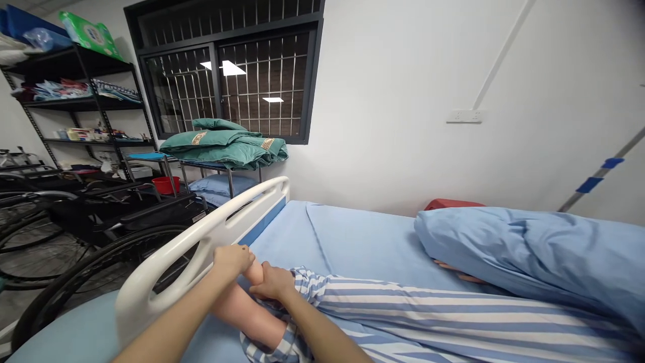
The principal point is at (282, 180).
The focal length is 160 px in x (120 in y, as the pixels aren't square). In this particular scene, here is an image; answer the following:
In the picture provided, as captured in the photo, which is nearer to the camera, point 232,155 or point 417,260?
point 417,260

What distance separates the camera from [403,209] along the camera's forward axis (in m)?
1.304

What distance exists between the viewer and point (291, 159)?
1.399 m

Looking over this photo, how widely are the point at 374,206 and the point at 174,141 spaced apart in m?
1.736

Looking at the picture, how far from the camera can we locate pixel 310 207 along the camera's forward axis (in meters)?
0.946

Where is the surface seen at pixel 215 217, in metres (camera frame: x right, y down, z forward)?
(-0.173, 0.126, 0.406)

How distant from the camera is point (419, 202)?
127.1cm

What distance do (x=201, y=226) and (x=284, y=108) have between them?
6.684ft

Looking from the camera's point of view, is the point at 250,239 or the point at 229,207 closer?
the point at 229,207

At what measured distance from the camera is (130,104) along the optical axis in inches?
62.38

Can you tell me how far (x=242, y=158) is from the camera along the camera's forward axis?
914 millimetres

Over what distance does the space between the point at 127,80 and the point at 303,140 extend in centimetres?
187.4

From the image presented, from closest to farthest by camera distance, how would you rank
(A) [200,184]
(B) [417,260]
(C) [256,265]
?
(C) [256,265], (B) [417,260], (A) [200,184]

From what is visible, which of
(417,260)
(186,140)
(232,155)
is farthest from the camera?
(186,140)

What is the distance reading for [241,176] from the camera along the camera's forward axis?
1495 mm

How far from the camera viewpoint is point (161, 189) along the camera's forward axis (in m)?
1.730

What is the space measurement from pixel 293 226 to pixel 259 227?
0.599 ft

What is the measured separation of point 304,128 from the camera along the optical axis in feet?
4.185

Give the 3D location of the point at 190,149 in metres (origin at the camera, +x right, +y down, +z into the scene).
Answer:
(-0.690, -0.316, 1.172)

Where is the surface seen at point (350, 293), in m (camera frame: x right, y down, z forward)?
(0.169, 0.365, 0.384)

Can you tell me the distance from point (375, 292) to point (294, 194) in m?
1.195

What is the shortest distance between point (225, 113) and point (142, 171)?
135.8cm

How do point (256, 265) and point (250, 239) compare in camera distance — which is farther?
point (250, 239)
